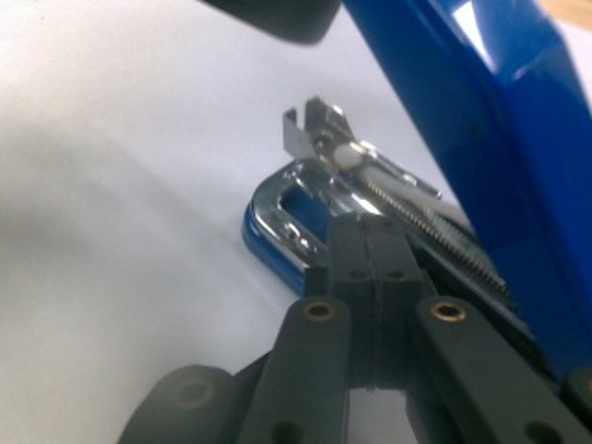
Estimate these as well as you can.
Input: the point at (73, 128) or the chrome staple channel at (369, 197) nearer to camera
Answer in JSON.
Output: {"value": "chrome staple channel at (369, 197)"}
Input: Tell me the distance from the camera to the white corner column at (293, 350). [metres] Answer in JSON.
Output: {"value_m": null}
